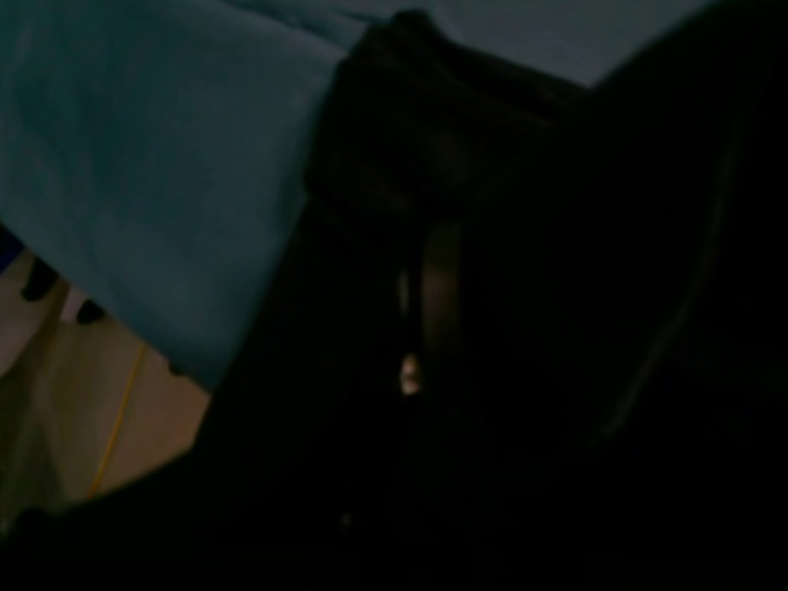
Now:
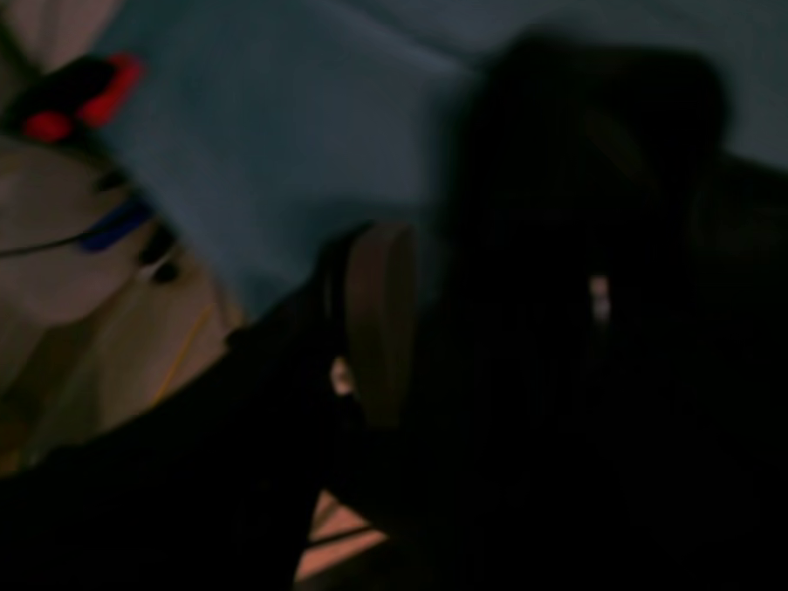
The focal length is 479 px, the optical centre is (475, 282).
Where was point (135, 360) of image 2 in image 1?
[80, 407]
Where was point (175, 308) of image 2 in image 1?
[112, 345]
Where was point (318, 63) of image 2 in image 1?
[157, 52]
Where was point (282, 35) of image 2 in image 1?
[116, 29]
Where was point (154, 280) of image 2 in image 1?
[80, 319]
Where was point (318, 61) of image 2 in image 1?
[156, 50]
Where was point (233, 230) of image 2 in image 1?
[100, 238]
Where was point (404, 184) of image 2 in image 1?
[257, 159]
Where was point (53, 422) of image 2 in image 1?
[6, 487]
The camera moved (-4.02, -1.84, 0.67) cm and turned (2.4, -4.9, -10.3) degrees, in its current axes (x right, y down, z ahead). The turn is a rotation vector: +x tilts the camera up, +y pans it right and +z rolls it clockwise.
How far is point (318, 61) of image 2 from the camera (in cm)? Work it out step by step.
Match in image 1: (156, 50)
Lens distortion: small
Without the rotation = (156, 50) rotated by (-2.4, 4.9, 10.3) degrees = (258, 38)
Disparity in x = 258 - 318 = -60 px
Pixels from centre = 258 - 475 = -217 px
Depth = (focal length * move right - pixels from centre * move ahead) / disparity = (479 * (-4.02) - (-217) * 0.67) / (-60) = (-1925.58 - (-145.39)) / (-60) = -1780.19 / (-60) = 29.7 cm
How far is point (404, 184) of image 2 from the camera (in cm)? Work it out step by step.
Match in image 1: (257, 159)
Lens distortion: small
Without the rotation = (257, 159) rotated by (-2.4, 4.9, 10.3) degrees = (329, 152)
Disparity in x = 329 - 404 = -75 px
Pixels from centre = 329 - 475 = -146 px
Depth = (focal length * move right - pixels from centre * move ahead) / disparity = (479 * (-4.02) - (-146) * 0.67) / (-75) = (-1925.58 - (-97.82)) / (-75) = -1827.76 / (-75) = 24.4 cm
